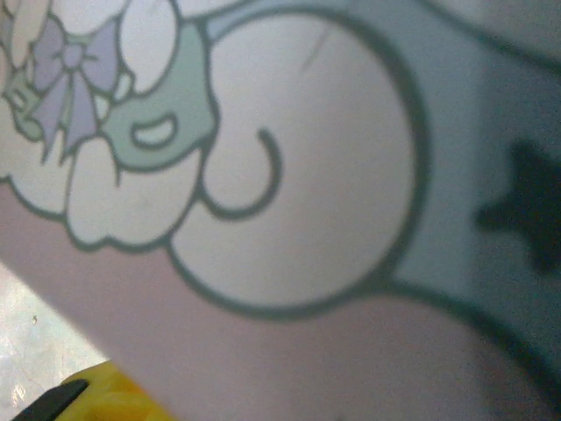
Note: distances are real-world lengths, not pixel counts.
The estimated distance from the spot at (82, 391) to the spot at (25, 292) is 173mm.
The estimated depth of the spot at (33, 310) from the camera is 189mm.
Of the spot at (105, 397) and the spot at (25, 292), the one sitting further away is the spot at (25, 292).
